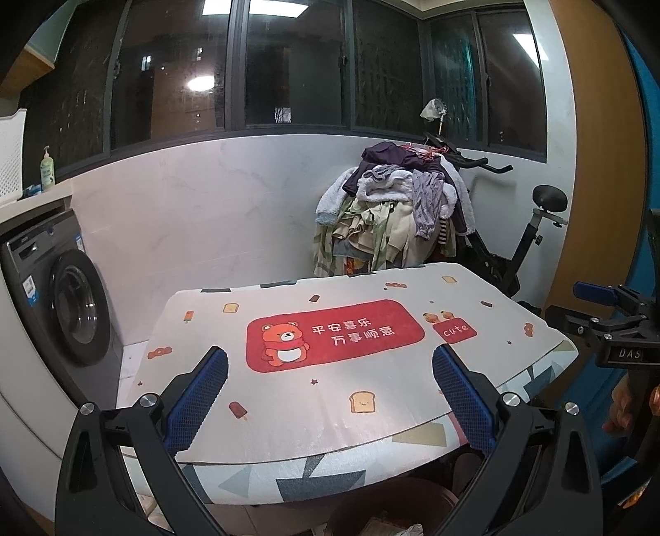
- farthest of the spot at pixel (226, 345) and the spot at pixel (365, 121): The spot at pixel (365, 121).
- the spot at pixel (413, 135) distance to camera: 168.1 cm.
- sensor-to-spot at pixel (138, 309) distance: 107.9 cm.
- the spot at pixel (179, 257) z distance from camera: 111.7 cm.
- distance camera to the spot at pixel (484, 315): 56.1 cm.
